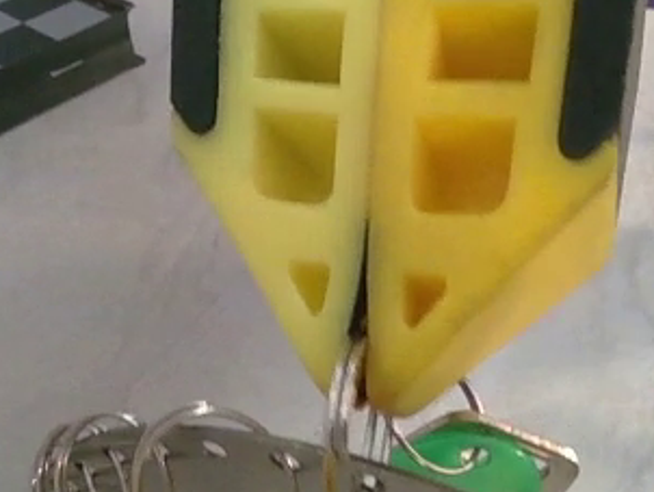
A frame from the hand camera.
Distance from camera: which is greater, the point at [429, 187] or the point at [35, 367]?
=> Farther: the point at [35, 367]
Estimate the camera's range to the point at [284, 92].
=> Approximately 9.5 cm.
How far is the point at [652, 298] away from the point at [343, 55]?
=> Straight line: 32.3 cm.
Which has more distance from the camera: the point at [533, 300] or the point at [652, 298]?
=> The point at [652, 298] is farther.
